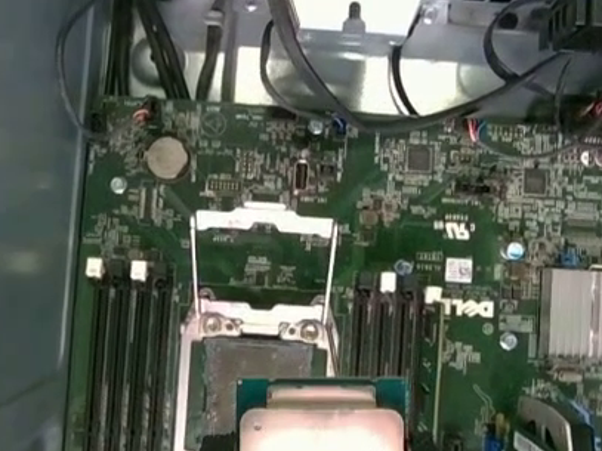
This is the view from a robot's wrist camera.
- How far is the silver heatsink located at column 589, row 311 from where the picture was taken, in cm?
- Roughly 27.8cm.
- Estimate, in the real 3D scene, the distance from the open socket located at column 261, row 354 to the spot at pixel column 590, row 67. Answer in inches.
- About 8.7in, straight-line.
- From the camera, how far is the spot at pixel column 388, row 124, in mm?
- The camera is 278mm from the spot at pixel column 388, row 124.
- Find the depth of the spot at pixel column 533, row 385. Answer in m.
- Around 0.287m.
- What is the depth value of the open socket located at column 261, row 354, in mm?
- Depth: 279mm.
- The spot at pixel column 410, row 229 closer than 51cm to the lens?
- Yes.
